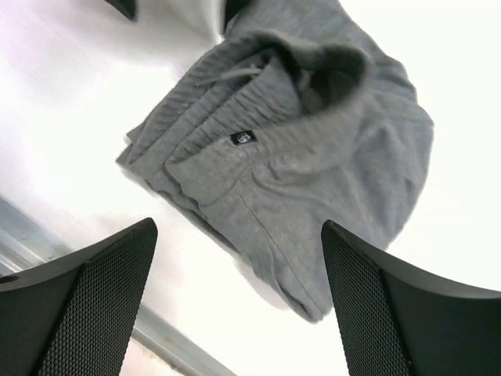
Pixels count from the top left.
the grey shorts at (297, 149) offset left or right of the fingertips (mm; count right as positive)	+51
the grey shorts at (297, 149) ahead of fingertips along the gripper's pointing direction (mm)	137
